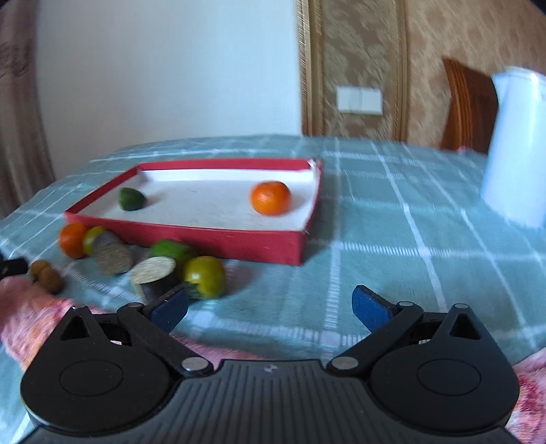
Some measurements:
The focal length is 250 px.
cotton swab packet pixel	not in frame
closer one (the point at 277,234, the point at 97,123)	point at 277,234
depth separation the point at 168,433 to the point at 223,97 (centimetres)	81
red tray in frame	YES
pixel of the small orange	270,197
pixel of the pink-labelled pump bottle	no pink-labelled pump bottle in view
